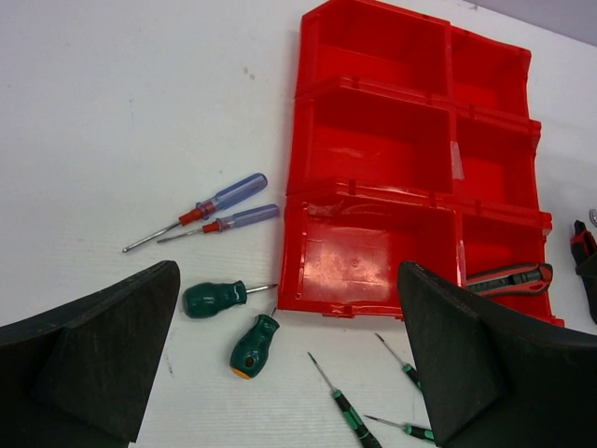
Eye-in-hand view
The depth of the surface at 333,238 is 0.414 m.
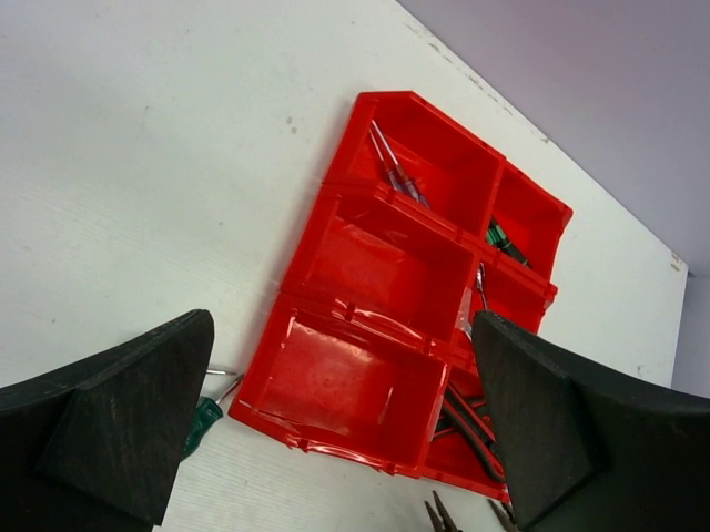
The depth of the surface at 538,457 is 0.097 m.
